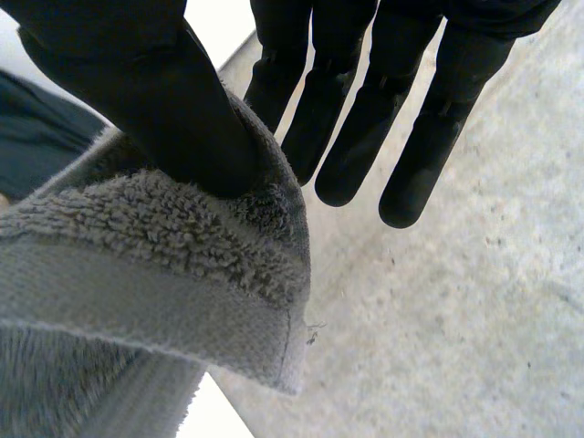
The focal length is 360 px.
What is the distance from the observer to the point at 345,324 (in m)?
0.681

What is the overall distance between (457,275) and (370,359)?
0.714 ft

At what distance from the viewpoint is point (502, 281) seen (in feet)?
2.001

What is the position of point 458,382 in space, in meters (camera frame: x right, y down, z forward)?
(0.283, 0.279, 0.595)

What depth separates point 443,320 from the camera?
2.054 ft

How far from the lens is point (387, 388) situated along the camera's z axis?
0.629m

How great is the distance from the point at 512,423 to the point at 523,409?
0.094 ft

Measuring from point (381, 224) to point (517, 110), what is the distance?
0.331 m

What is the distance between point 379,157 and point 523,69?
0.316 m

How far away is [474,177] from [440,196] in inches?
2.79

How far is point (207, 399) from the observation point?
2.203 ft

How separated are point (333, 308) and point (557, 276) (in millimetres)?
382

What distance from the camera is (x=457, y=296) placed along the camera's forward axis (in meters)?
0.628

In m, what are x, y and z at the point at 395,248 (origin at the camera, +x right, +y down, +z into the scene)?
(0.203, 0.062, 0.684)

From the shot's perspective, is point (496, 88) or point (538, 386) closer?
point (538, 386)

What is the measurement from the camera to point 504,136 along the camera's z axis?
66.7cm

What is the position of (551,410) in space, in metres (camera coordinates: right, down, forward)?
(0.402, 0.297, 0.546)

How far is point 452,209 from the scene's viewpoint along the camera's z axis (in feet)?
2.187

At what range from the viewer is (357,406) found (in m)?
0.638
